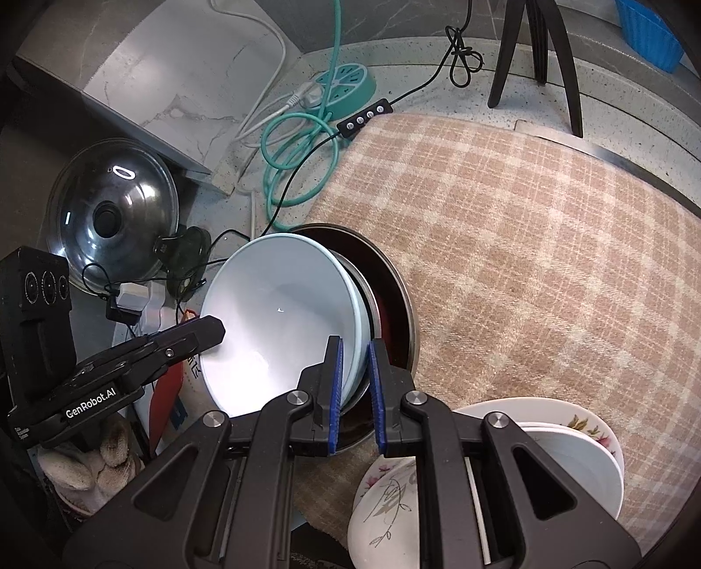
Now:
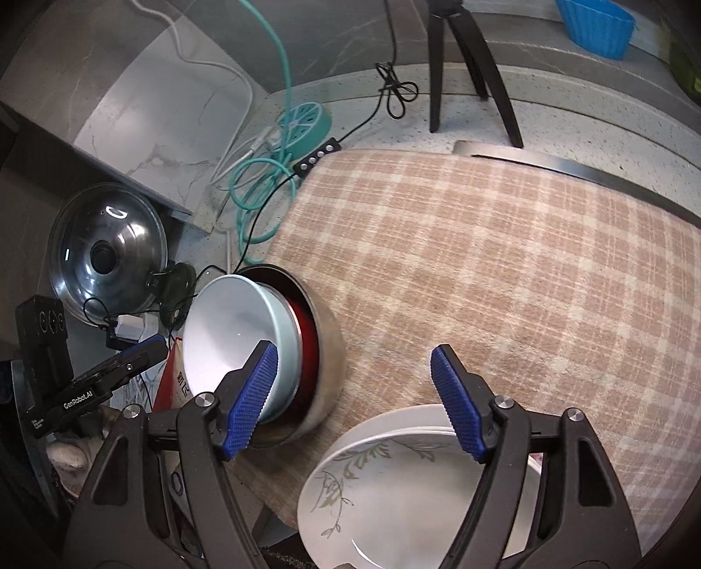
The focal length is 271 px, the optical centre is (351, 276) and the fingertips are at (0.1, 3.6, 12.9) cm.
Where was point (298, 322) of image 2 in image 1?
[374, 296]
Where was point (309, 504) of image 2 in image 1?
[365, 513]
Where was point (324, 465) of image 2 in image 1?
[394, 472]
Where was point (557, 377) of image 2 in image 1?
[620, 371]
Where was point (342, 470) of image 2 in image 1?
[409, 476]
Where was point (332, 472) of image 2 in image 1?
[399, 478]
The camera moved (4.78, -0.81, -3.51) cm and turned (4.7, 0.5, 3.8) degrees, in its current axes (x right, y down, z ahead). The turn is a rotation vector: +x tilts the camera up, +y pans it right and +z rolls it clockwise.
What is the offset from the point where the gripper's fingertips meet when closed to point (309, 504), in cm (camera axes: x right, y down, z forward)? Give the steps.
In image 1: (365, 513)
Lens distortion: too large to triangulate
Depth: about 14.3 cm
Right of the camera: about -3.0 cm
Down from the camera: about 16.7 cm
Offset = (right, down, depth) - fingertips = (-3.0, 16.7, 14.3) - (0.1, 3.6, 12.9) = (-3.1, 13.1, 1.4) cm
Between the fingers? no
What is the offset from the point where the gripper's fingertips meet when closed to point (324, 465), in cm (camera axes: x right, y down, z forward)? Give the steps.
In image 1: (394, 472)
Lens distortion: too large to triangulate
Depth: about 14.4 cm
Right of the camera: about -1.8 cm
Down from the camera: about 12.3 cm
Offset = (right, down, depth) - fingertips = (-1.8, 12.3, 14.4) - (0.1, 3.6, 12.9) = (-1.9, 8.7, 1.5) cm
Between the fingers? no
